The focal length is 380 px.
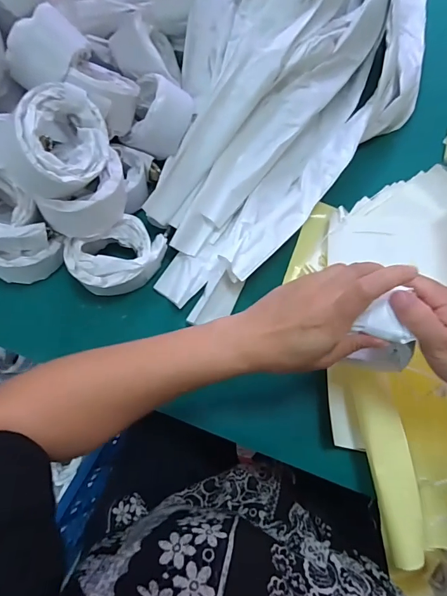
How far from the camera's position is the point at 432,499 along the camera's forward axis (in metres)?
0.38

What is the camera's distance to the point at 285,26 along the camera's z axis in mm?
452

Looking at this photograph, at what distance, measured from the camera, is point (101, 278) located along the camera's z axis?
42.2 centimetres

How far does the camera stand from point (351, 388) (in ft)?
1.28

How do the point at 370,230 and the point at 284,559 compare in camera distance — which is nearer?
the point at 284,559

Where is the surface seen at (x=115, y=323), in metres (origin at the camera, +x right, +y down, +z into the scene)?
(-0.129, 0.030, 0.458)

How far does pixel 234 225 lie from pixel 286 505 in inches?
13.21

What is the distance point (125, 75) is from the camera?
0.49 metres

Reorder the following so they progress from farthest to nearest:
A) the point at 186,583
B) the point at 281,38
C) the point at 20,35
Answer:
the point at 281,38 → the point at 20,35 → the point at 186,583

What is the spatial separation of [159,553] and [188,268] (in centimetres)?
28.8

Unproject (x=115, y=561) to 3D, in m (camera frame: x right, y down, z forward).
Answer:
(-0.062, 0.150, 0.221)

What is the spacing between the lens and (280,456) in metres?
0.42

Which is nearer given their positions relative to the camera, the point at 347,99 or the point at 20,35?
the point at 20,35

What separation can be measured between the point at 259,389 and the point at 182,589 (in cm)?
22.7

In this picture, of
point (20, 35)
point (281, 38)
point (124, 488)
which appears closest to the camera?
point (20, 35)

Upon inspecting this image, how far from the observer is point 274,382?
1.402ft

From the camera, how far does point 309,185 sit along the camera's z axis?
46.7 centimetres

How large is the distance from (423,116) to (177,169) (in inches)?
15.02

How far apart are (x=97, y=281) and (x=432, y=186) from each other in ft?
1.43

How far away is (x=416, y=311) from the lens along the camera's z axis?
28.4cm

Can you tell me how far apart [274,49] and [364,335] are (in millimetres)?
345

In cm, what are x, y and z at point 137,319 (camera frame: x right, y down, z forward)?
(-10.3, 2.5, 45.5)

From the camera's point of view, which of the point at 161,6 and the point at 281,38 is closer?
the point at 281,38
